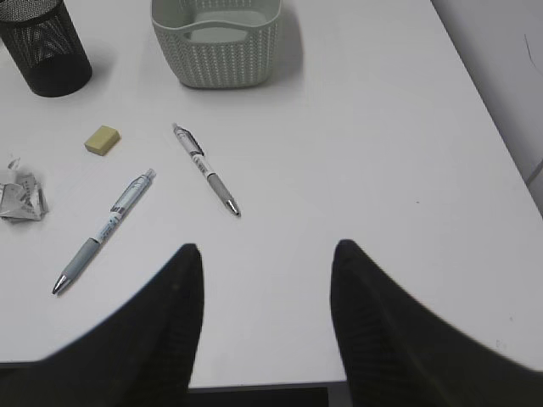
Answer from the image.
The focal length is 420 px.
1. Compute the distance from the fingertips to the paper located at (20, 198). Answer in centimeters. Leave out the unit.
36.2
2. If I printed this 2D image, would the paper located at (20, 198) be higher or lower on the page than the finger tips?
higher
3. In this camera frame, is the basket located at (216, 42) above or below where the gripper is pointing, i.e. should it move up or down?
up
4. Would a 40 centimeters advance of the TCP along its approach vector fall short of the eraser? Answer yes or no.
no
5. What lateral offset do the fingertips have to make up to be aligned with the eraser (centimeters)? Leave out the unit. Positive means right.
-17.3
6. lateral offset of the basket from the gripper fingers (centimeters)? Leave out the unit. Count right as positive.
-4.9
